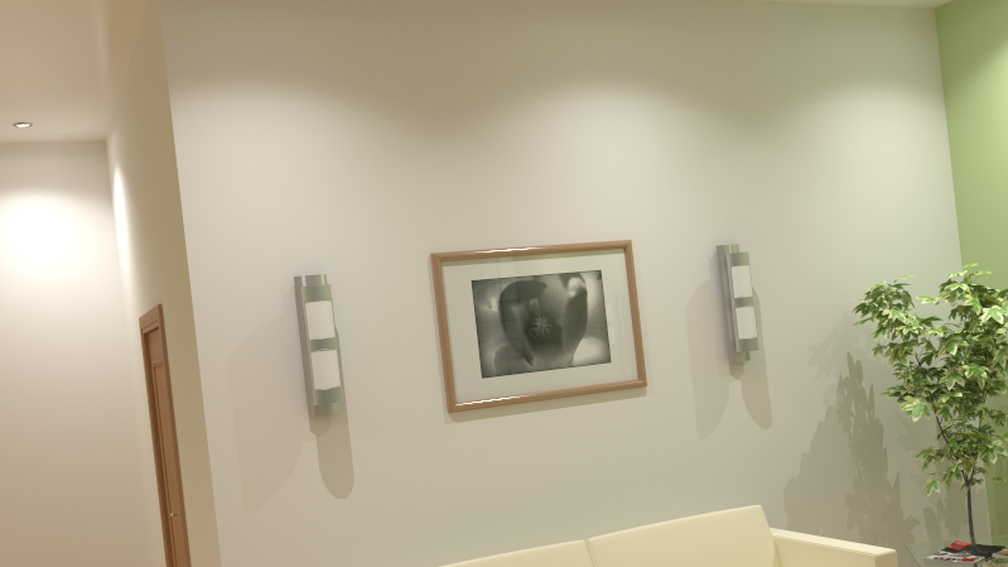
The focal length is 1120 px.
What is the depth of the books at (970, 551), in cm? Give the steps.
Opposite edges: (926, 558), (1004, 546)
Physical span ~ 34.5 cm
Span in pixels = sqrt((1004 - 926)**2 + (558 - 546)**2) = 79 px
Depth = focal length * physical span / span in pixels = 1120 * 34.5 / 79 = 489.1 cm
